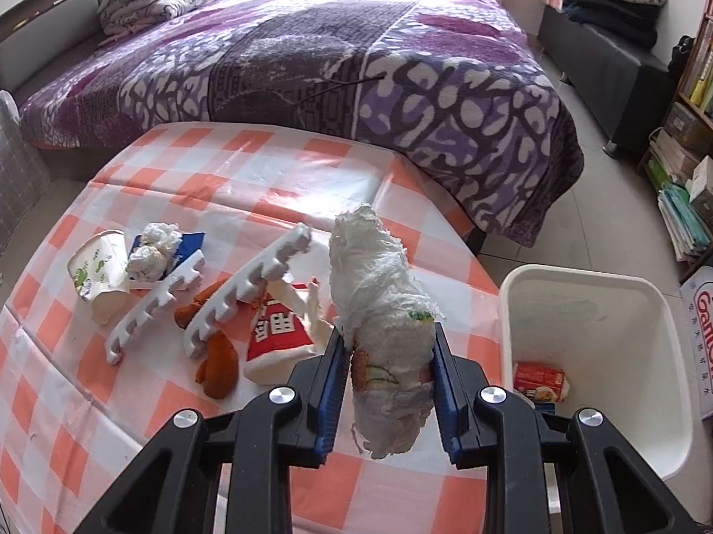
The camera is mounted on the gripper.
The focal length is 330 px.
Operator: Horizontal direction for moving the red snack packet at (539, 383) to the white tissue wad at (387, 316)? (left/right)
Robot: Left.
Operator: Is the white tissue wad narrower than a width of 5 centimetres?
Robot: Yes.
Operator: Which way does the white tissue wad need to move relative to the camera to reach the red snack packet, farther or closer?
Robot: Farther.
